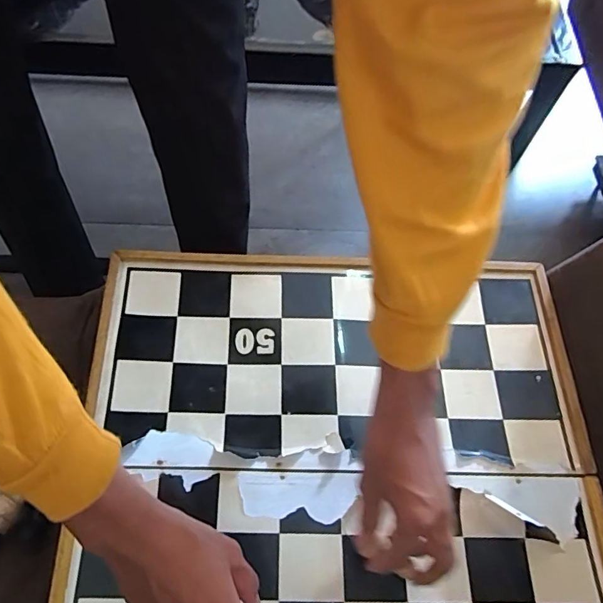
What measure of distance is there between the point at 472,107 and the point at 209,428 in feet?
1.112

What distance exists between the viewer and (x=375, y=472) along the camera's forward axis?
36.2 centimetres

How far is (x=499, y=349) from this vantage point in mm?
534

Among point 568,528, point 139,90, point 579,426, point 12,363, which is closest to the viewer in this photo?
point 12,363

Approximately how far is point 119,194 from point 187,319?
0.799m

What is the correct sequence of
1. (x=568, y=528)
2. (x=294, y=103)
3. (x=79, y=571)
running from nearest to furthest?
(x=79, y=571)
(x=568, y=528)
(x=294, y=103)

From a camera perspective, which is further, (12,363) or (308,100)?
(308,100)

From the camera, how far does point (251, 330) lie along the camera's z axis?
520 millimetres

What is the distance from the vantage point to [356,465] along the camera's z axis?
0.447 meters

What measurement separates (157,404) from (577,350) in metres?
0.439

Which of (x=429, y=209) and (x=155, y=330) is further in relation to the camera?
(x=155, y=330)

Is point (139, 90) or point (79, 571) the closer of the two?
point (79, 571)

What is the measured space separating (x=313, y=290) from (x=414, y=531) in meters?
0.291

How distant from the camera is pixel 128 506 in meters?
0.280

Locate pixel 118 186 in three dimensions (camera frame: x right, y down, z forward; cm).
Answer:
(-45.2, -27.1, 121.1)

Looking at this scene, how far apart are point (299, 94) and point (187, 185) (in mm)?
795

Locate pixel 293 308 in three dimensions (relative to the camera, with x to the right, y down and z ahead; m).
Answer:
(-0.010, 0.011, 0.539)

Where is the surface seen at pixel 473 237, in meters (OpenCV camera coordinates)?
(0.103, -0.035, 0.308)

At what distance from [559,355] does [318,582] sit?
0.347 metres

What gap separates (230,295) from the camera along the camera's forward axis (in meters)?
0.541

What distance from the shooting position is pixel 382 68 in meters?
0.277

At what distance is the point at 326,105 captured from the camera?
1360mm

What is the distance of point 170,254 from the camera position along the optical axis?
0.556m
